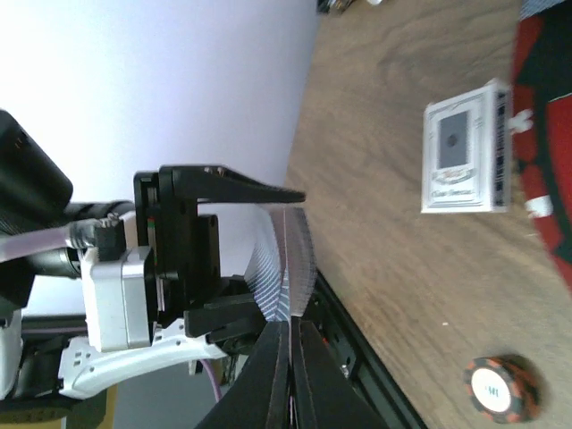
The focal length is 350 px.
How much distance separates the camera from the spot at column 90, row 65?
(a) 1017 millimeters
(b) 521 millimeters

(b) 521 millimeters

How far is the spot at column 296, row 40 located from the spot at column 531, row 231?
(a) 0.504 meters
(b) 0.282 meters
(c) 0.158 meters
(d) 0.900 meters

(a) 0.504 meters

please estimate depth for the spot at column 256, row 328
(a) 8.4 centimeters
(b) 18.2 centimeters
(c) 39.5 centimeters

(c) 39.5 centimeters

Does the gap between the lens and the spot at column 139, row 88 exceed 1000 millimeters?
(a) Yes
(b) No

(b) No

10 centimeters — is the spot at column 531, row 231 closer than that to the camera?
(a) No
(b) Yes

(a) No

